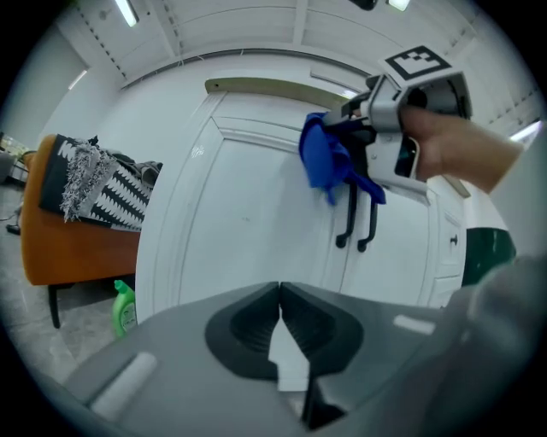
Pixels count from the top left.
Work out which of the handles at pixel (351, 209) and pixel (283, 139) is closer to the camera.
the handles at pixel (351, 209)
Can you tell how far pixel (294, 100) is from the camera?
21.5cm
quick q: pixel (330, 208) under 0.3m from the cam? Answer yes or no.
yes
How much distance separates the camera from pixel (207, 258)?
16.7cm
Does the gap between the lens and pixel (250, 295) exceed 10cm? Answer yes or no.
no
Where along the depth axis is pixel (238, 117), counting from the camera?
20.1cm
